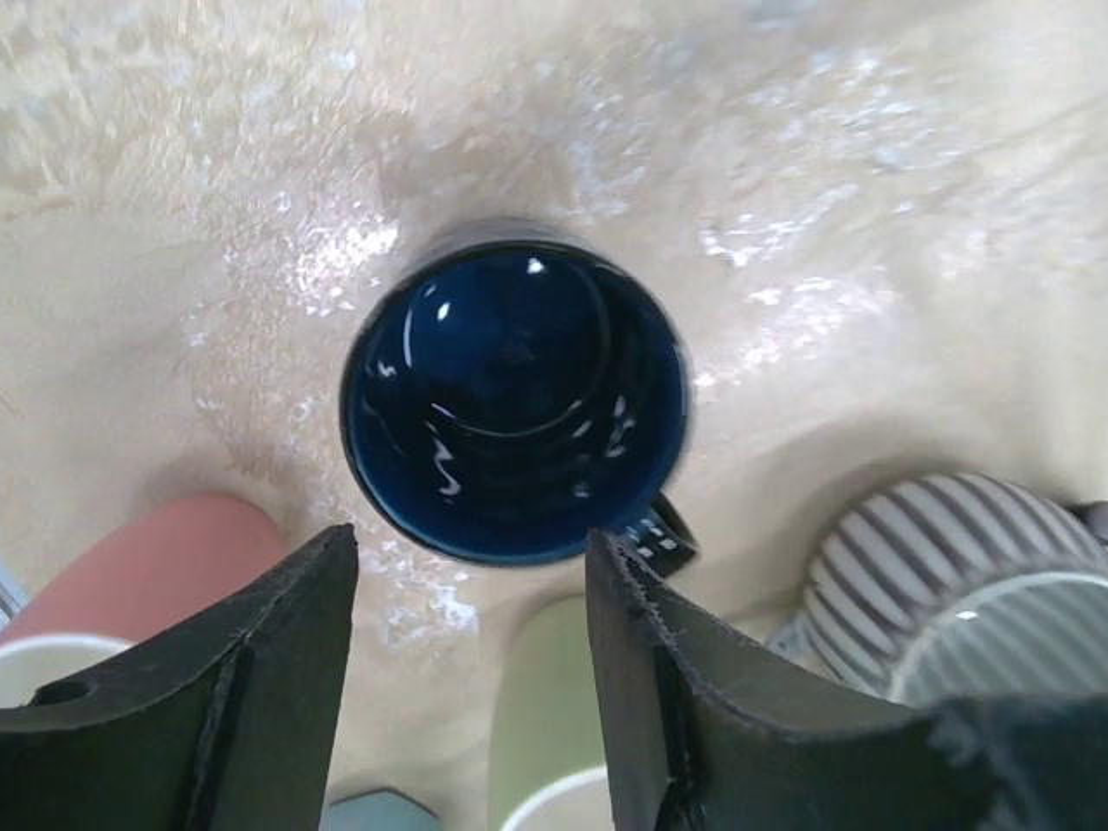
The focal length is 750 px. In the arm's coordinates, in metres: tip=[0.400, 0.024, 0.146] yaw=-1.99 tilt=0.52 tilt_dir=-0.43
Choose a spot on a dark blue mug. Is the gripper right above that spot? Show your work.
Dark blue mug: at (516, 388)
Where the gripper would land: (482, 384)
Error right in the picture ≈ 0.013 m
Error up in the picture ≈ -0.002 m
Picture right, in the arm's axes = (cos(yaw), sin(yaw)) = (cos(-1.99), sin(-1.99)) = (-0.407, -0.913)
Picture up, in the arm's axes = (-sin(yaw), cos(yaw)) = (0.913, -0.407)
Move = error right * picture right + error up * picture up = 0.013 * (-0.407, -0.913) + (-0.002) * (0.913, -0.407) = (-0.007, -0.011) m
Goal = tip + move = (0.400, 0.024) + (-0.007, -0.011) = (0.393, 0.013) m
Distance to move = sqrt((-0.007)^2 + (-0.011)^2) = 0.013 m
Lined up (within 0.02 m)? 0.013 < 0.02, so yes
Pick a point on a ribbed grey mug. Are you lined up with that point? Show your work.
Ribbed grey mug: at (970, 598)
Where the gripper would land: (482, 384)
Error right in the picture ≈ 0.151 m
Error up in the picture ≈ -0.051 m
Picture right, in the arm's axes = (cos(yaw), sin(yaw)) = (cos(-1.99), sin(-1.99)) = (-0.407, -0.913)
Picture up, in the arm's axes = (-sin(yaw), cos(yaw)) = (0.913, -0.407)
Move = error right * picture right + error up * picture up = 0.151 * (-0.407, -0.913) + (-0.051) * (0.913, -0.407) = (-0.108, -0.117) m
Goal = tip + move = (0.400, 0.024) + (-0.108, -0.117) = (0.292, -0.093) m
Distance to move = sqrt((-0.108)^2 + (-0.117)^2) = 0.159 m
Lined up (within 0.02 m)? 0.159 >= 0.02, so no
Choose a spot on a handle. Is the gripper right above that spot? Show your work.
Handle: at (658, 535)
Where the gripper would land: (482, 384)
Error right in the picture ≈ 0.052 m
Error up in the picture ≈ -0.029 m
Picture right, in the arm's axes = (cos(yaw), sin(yaw)) = (cos(-1.99), sin(-1.99)) = (-0.407, -0.913)
Picture up, in the arm's axes = (-sin(yaw), cos(yaw)) = (0.913, -0.407)
Move = error right * picture right + error up * picture up = 0.052 * (-0.407, -0.913) + (-0.029) * (0.913, -0.407) = (-0.048, -0.036) m
Goal = tip + move = (0.400, 0.024) + (-0.048, -0.036) = (0.352, -0.012) m
Distance to move = sqrt((-0.048)^2 + (-0.036)^2) = 0.060 m
Lined up (within 0.02 m)? 0.060 >= 0.02, so no
